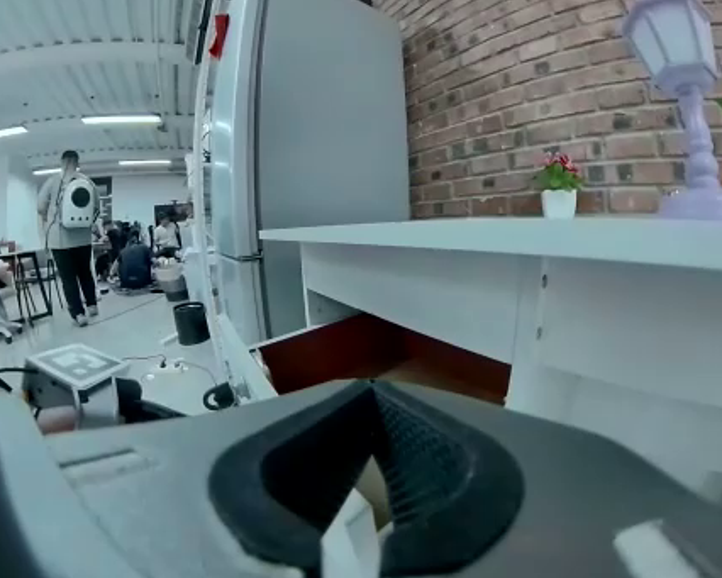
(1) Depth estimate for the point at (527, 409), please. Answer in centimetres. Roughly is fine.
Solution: 15 cm or so.
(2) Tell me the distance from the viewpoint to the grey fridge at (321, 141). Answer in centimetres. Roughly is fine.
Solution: About 59 cm.
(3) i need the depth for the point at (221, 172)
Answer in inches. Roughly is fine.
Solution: That's 24 in.
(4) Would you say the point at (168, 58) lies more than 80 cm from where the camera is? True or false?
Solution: true
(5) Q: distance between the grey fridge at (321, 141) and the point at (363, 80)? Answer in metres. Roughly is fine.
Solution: roughly 0.28 m
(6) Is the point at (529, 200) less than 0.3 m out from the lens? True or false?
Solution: false
